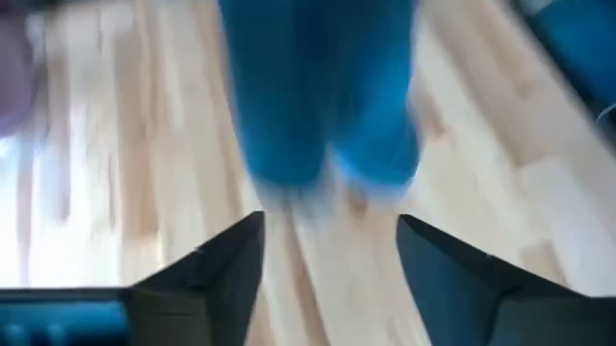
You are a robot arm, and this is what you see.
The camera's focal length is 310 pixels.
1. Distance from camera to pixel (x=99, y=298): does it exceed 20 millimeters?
yes
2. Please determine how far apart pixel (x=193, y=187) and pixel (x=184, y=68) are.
16.4 centimeters
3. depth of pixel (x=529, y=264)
28.4 centimeters
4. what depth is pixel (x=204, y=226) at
31.7 centimeters
